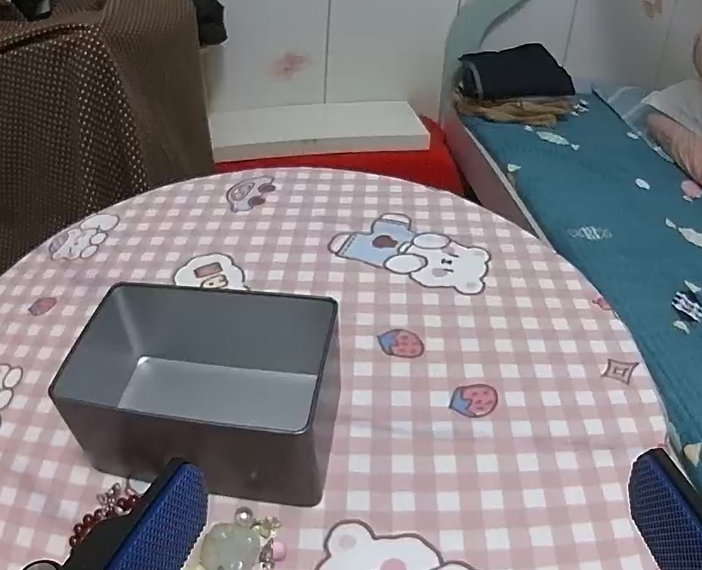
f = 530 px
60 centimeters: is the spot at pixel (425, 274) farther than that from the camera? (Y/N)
N
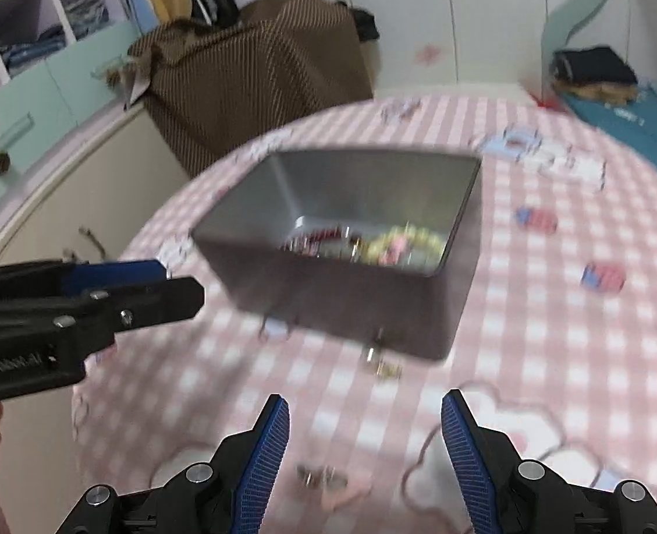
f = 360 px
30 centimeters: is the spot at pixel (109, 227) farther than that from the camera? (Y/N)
Y
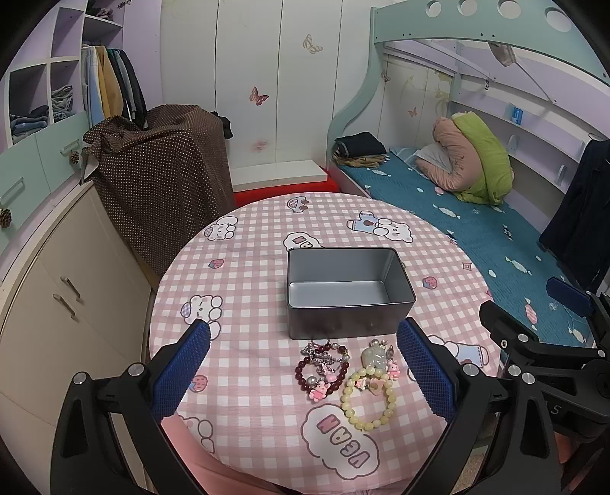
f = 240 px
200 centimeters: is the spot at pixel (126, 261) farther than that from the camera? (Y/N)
N
